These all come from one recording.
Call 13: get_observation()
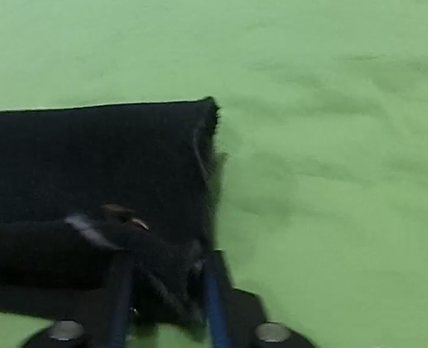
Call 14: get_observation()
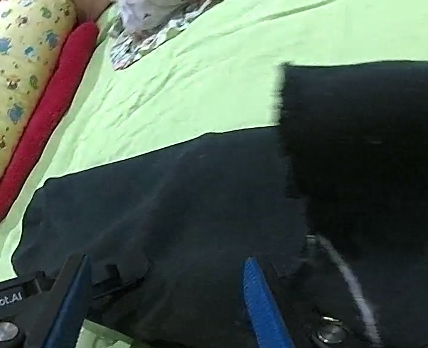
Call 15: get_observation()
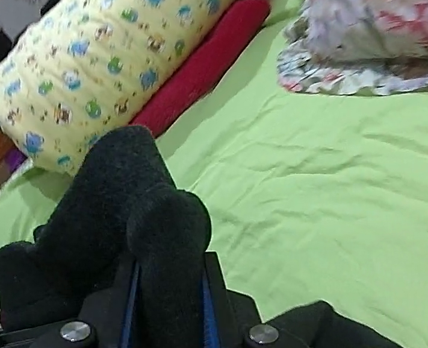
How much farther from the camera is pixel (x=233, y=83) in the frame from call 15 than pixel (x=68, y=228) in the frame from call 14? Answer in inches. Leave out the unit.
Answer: 9.6
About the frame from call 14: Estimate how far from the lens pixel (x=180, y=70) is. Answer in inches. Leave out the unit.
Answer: 16.4
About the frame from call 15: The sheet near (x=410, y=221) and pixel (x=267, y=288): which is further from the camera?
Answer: pixel (x=267, y=288)
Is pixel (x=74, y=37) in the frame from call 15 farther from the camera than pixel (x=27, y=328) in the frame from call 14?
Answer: Yes
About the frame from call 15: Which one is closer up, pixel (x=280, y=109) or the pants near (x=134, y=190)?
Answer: pants near (x=134, y=190)
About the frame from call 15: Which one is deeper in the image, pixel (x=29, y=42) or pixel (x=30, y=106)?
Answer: pixel (x=29, y=42)
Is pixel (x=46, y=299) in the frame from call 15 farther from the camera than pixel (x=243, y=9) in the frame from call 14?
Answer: No
